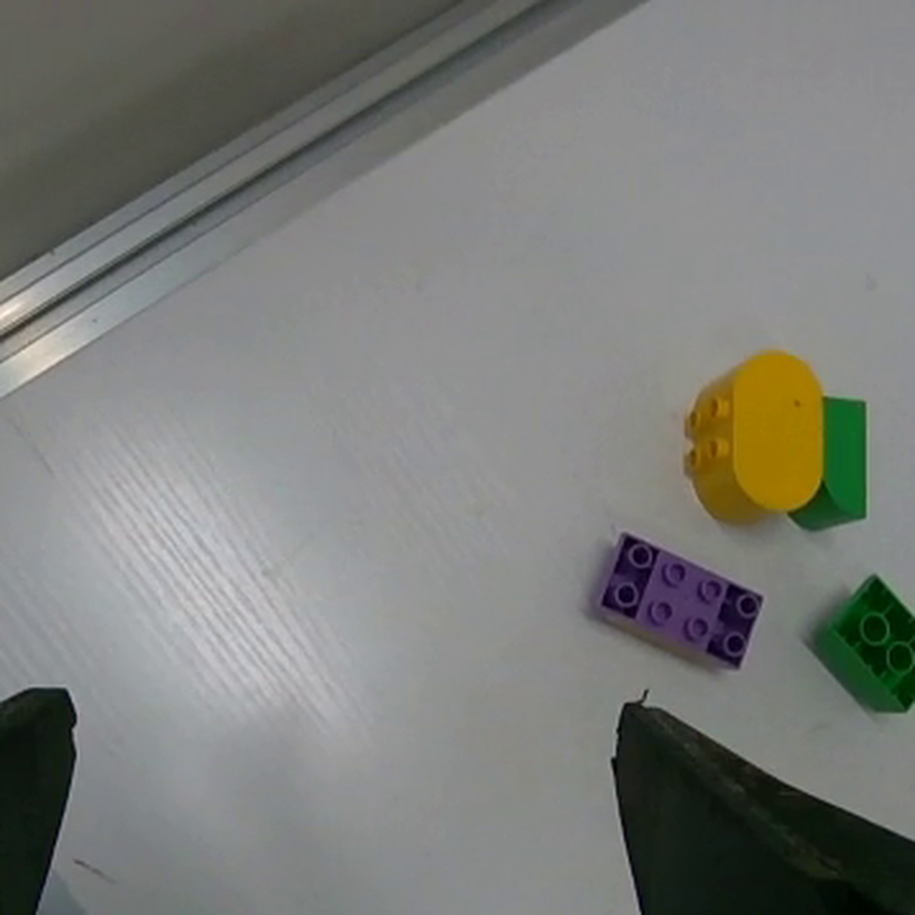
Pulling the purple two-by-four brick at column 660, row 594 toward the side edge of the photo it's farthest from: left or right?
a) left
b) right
a)

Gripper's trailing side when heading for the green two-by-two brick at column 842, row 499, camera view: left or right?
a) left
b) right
a)

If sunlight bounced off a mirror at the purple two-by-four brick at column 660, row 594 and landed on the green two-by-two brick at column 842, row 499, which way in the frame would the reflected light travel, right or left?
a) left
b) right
b)

